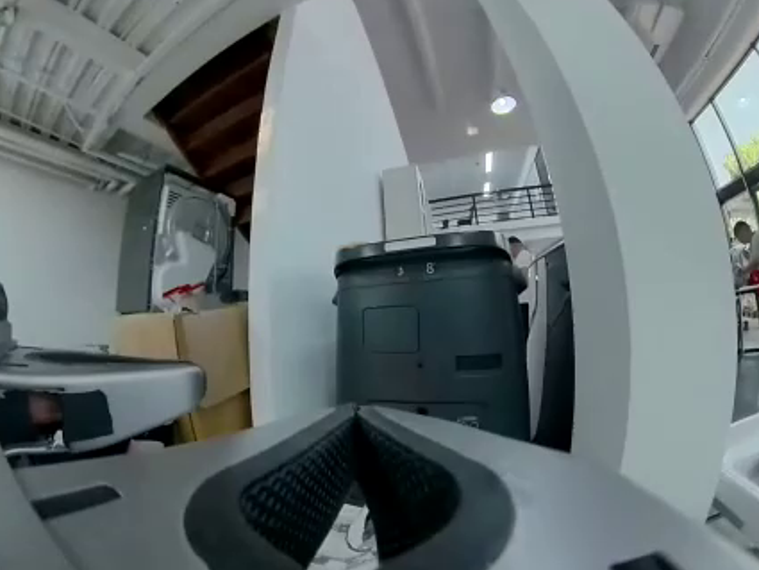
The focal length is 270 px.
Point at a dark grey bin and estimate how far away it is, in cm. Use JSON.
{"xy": [433, 329], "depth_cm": 68.7}
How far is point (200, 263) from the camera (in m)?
1.586
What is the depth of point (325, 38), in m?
1.433
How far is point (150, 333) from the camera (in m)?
0.698
